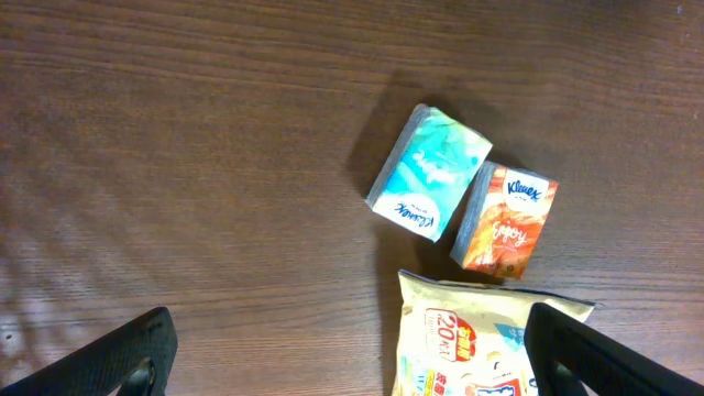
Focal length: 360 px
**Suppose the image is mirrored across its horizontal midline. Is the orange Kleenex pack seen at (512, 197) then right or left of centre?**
right

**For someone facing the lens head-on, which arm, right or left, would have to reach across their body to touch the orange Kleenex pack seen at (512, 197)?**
right

